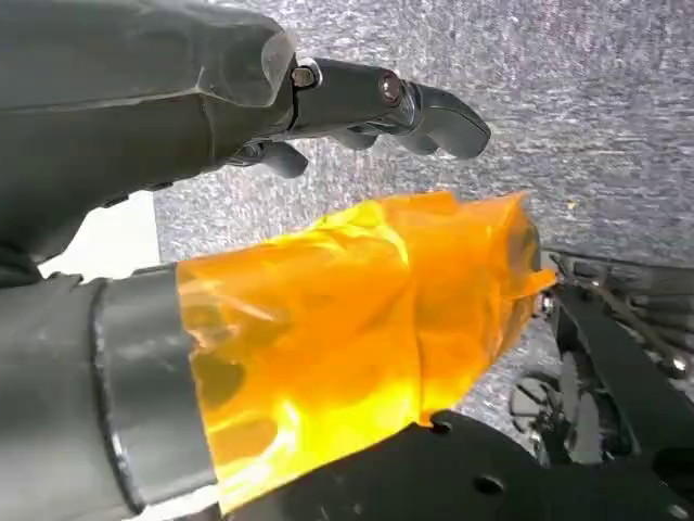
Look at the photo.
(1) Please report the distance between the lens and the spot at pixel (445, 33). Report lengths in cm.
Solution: about 62.3 cm
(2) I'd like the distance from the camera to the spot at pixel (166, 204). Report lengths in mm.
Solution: about 1213 mm
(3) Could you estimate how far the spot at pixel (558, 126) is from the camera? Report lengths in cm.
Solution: about 55.4 cm
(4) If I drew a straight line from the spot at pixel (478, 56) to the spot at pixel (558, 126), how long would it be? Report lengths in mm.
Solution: about 142 mm
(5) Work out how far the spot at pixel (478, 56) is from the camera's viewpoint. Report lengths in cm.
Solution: about 60.1 cm
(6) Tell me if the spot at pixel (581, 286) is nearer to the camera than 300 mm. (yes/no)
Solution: no
